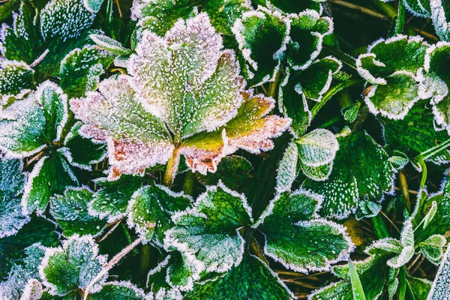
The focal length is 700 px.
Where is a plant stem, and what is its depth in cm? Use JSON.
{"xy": [333, 93], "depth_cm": 20.1}
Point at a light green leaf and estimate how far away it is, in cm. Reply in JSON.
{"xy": [301, 233], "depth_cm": 18.8}
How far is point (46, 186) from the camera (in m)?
0.195
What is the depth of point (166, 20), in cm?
19.7
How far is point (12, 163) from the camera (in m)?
0.205
